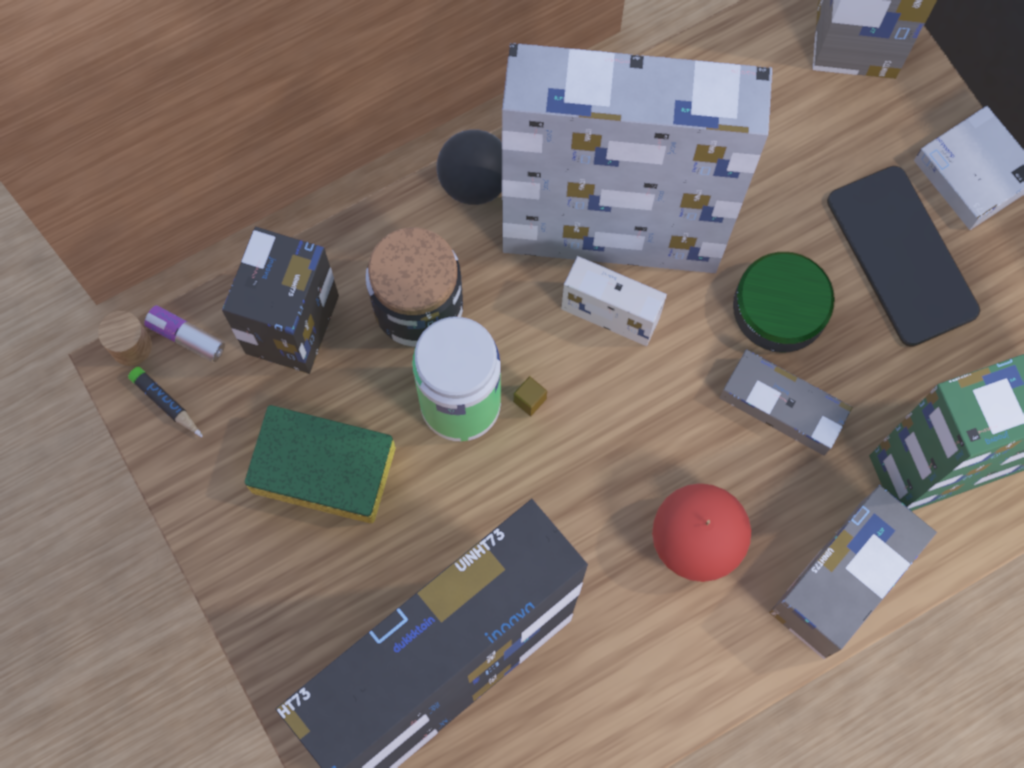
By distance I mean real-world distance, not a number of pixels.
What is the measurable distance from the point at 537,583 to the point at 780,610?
0.33 meters

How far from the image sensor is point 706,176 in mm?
1211

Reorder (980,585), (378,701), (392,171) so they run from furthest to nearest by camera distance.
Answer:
(392,171) → (980,585) → (378,701)

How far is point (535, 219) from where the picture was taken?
133.1cm

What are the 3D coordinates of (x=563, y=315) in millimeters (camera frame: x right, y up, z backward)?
(46, 61, -1400)

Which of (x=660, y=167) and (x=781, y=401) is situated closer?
(x=660, y=167)

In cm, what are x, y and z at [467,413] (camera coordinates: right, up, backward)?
(-3.6, -2.4, -127.6)

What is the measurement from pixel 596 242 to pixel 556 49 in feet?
0.83

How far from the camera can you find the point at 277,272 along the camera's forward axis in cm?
128.1

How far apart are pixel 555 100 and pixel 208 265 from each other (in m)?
1.18

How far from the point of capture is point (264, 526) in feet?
4.42

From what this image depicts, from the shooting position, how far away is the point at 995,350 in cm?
139.3

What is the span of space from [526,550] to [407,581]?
1.008 feet

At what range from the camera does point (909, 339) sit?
1.39m

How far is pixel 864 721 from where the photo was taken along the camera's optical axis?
2058 mm

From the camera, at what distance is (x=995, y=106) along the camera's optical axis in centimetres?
164.0

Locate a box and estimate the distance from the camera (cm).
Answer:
[853,573], 126.5 cm

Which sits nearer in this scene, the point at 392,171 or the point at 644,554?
the point at 644,554
